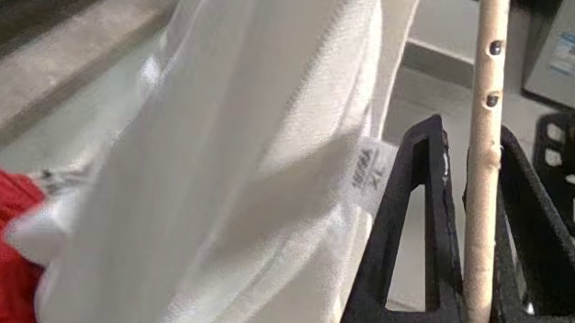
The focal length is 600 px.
Query: If you stretched a string from the spot at pixel 445,25 straight to the spot at pixel 95,34, how long would it be in mm? Roughly is fine. Leave out the unit.
Result: 708
Query: I'd like to know the distance between the spot at pixel 13,132 and the spot at pixel 94,109. Answer in mm. Roughly is fine. Leave out the unit.
Result: 171
Query: What distance separates the spot at pixel 553,1 from the camera in mm? Roughly is fine. Leave out the unit.
Result: 1367
Query: I need to know: is the spot at pixel 445,25 over 3000mm from the camera?
Result: No.
Query: From the camera, how far is the spot at pixel 94,109 in mm? Roughly is fine. Leave out the unit.
Result: 1010
Query: Determine the distance from the spot at pixel 98,61 to the spot at pixel 163,1. Answer in mm. Roughly is fine. Leave out the unit.
Result: 202
Query: What's the depth of the spot at pixel 13,132 in this frame in mm? Roughly is fine. Leave out the unit.
Result: 854
Query: Depth to the spot at pixel 95,34, please. Answer in mm. Roughly is fine. Leave out the unit.
Result: 1004
